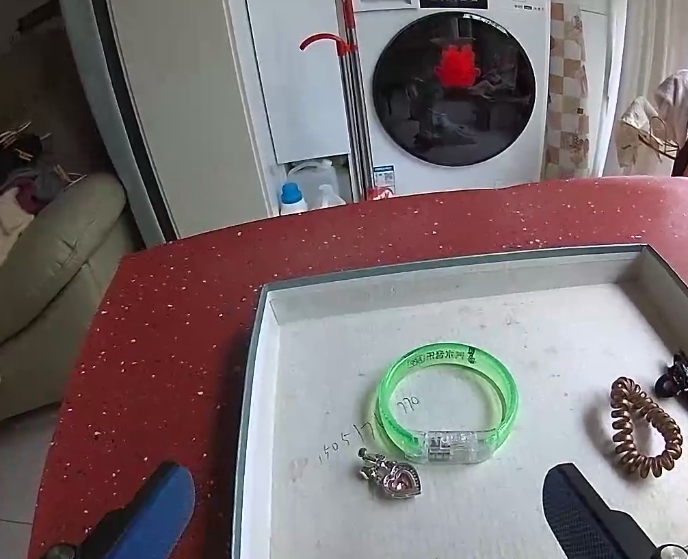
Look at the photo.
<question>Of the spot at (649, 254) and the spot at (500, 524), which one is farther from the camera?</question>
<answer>The spot at (649, 254).</answer>
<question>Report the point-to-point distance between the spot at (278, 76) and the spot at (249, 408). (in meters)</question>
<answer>About 1.149 meters.</answer>
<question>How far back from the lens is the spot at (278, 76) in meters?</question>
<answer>About 1.131 meters.</answer>
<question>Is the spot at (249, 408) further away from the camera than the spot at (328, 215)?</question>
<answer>Nope.</answer>
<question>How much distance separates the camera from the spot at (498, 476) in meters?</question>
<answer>About 0.181 meters.</answer>
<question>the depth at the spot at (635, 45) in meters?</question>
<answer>About 0.885 meters.</answer>
